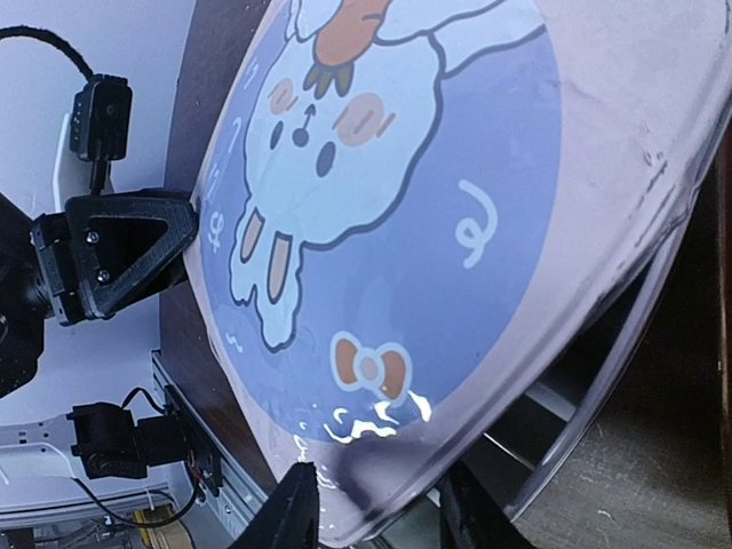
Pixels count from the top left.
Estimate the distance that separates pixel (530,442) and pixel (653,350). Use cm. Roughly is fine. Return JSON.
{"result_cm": 6}
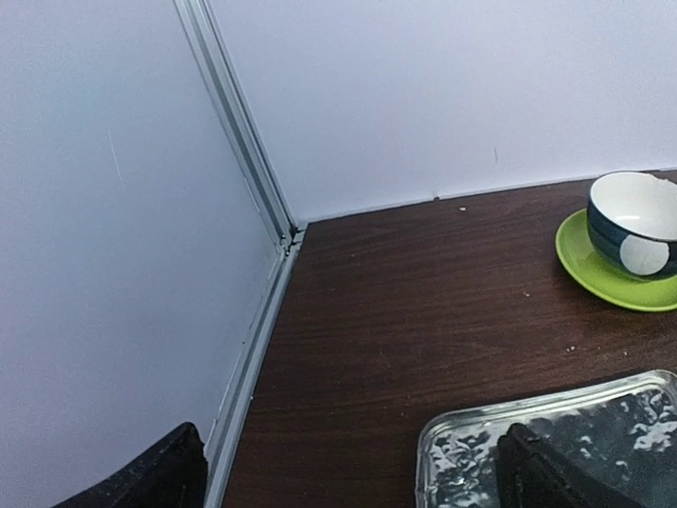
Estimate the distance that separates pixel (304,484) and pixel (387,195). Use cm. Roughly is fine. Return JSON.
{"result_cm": 38}
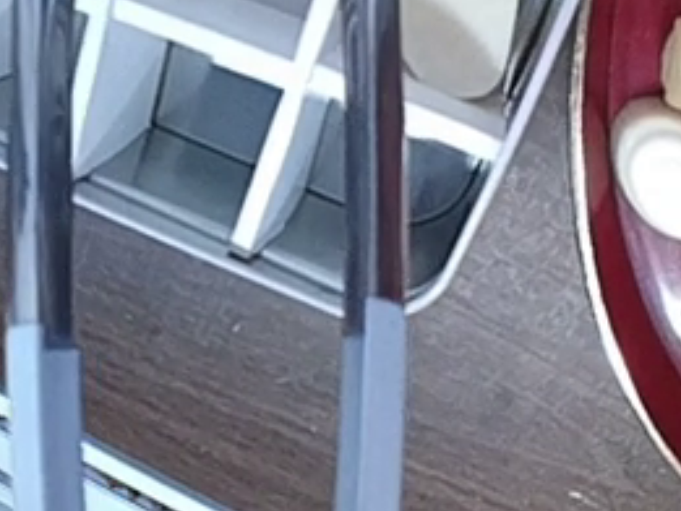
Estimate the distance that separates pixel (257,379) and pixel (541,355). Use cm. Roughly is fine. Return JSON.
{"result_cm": 9}
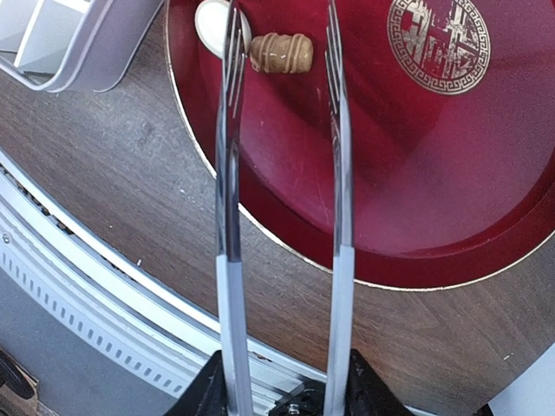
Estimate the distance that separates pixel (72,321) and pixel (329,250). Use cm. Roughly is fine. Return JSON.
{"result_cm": 25}
